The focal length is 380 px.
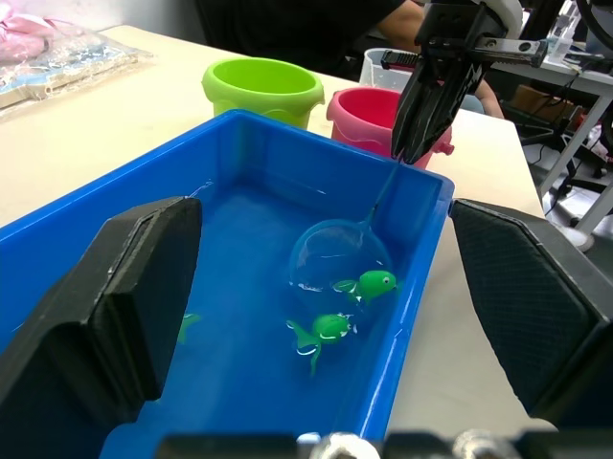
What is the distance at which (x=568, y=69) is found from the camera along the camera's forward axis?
3.178 feet

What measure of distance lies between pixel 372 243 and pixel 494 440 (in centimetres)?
23.5

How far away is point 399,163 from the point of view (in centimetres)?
25.8

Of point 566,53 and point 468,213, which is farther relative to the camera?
point 566,53

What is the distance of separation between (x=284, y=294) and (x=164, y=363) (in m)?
0.187

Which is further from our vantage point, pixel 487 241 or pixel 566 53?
pixel 566 53

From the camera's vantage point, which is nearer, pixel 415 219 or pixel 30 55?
pixel 415 219

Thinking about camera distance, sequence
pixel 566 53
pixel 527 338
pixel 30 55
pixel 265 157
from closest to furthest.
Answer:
pixel 527 338 < pixel 265 157 < pixel 30 55 < pixel 566 53

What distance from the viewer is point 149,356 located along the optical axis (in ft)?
0.208

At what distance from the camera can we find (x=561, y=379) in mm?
60

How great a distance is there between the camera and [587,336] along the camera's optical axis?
55mm

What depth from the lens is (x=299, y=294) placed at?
25.6 centimetres

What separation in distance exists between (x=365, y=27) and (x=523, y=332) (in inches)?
38.29

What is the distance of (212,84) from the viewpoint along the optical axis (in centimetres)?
31.1

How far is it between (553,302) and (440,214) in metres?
0.182

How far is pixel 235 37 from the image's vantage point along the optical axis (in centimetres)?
96.0

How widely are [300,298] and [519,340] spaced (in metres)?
0.190

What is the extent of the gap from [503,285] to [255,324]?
7.03 inches

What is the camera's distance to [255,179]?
1.132 feet

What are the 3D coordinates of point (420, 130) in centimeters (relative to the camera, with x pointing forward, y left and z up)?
(26.6, -8.3, 7.0)

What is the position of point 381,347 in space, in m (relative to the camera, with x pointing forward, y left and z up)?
(0.168, -0.035, -0.054)

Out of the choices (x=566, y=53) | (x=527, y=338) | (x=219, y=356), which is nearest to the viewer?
(x=527, y=338)

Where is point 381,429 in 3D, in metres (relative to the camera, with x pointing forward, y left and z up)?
(0.132, -0.028, -0.072)
